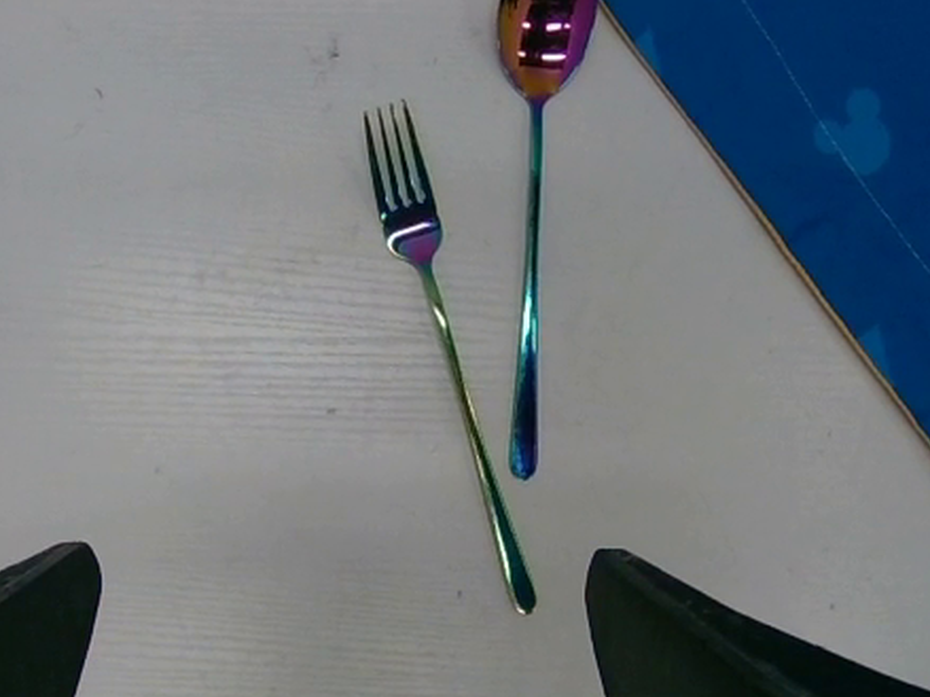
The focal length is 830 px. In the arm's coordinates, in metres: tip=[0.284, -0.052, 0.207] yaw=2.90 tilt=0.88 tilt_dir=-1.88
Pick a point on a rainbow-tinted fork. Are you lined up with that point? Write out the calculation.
Rainbow-tinted fork: at (412, 229)
Where the gripper would land, going straight down: (324, 506)
Error right in the image ≈ 0.034 m
Error up in the image ≈ 0.111 m
Image right, in the arm's axes = (cos(yaw), sin(yaw)) = (cos(2.90), sin(2.90)) = (-0.971, 0.239)
Image up, in the arm's axes = (-sin(yaw), cos(yaw)) = (-0.239, -0.971)
Move = error right × image right + error up × image up = 0.034 × (-0.971, 0.239) + 0.111 × (-0.239, -0.971) = (-0.060, -0.100) m
New position = tip + move = (0.284, -0.052) + (-0.060, -0.100) = (0.224, -0.152) m
Distance to move = √((-0.060)² + (-0.100)²) = 0.117 m
Lined up (within 0.02 m)? 0.117 ≥ 0.02, so no
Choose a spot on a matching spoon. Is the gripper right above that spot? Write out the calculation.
Matching spoon: at (534, 202)
Where the gripper would land, going straight down: (324, 506)
Error right in the image ≈ 0.085 m
Error up in the image ≈ 0.125 m
Image right, in the arm's axes = (cos(yaw), sin(yaw)) = (cos(2.90), sin(2.90)) = (-0.971, 0.239)
Image up, in the arm's axes = (-sin(yaw), cos(yaw)) = (-0.239, -0.971)
Move = error right × image right + error up × image up = 0.085 × (-0.971, 0.239) + 0.125 × (-0.239, -0.971) = (-0.112, -0.101) m
New position = tip + move = (0.284, -0.052) + (-0.112, -0.101) = (0.172, -0.153) m
Distance to move = √((-0.112)² + (-0.101)²) = 0.151 m
Lined up (within 0.02 m)? 0.151 ≥ 0.02, so no
